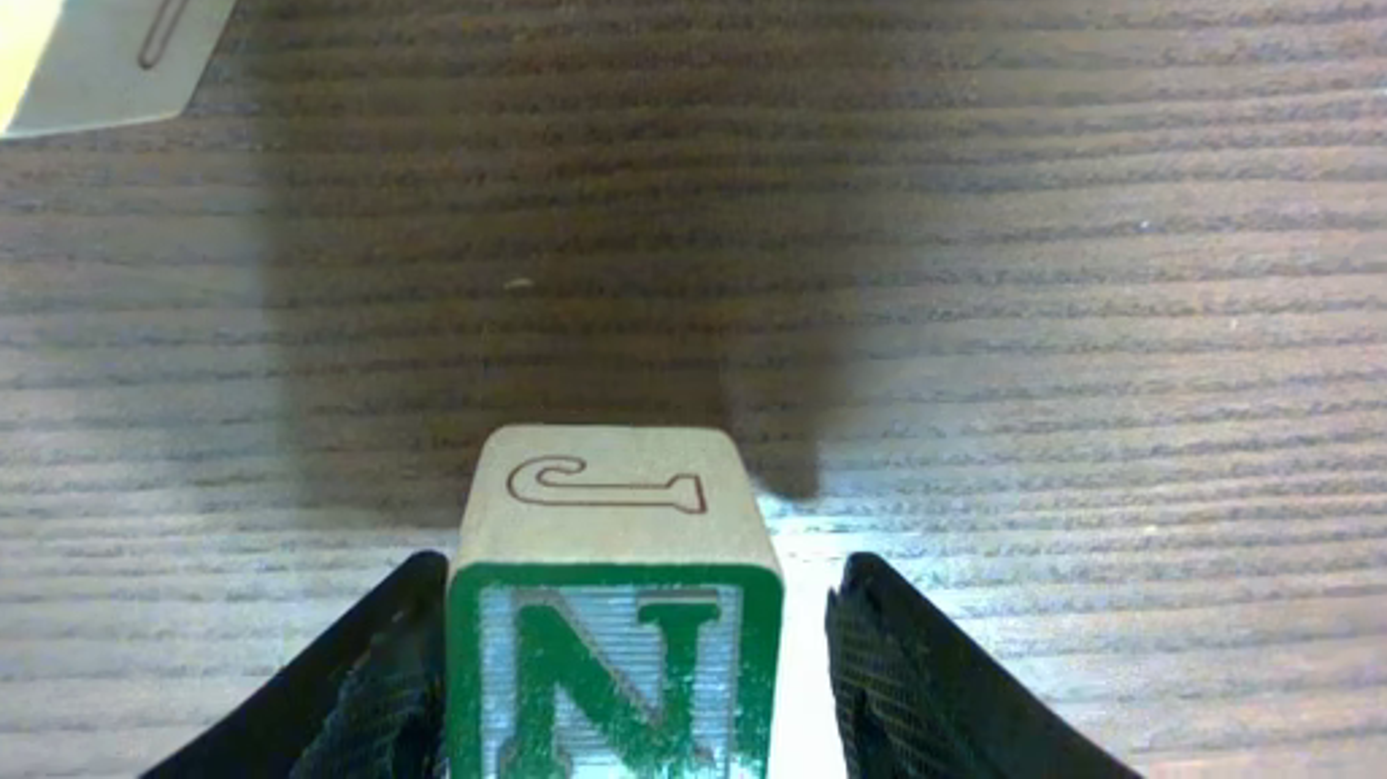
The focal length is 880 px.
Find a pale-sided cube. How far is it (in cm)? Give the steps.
Position in the image: (615, 580)
Edge pixels: (450, 603), (780, 603)
Apparent size = 780 − 450 = 330 px
Physical size ≈ 2.9 cm
Distance from the camera = focal length × physical size / apparent size = 880 × 2.9 / 330 = 7.7 cm
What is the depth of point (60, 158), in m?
0.09
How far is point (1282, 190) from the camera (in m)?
0.10
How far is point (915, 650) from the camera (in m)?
0.07
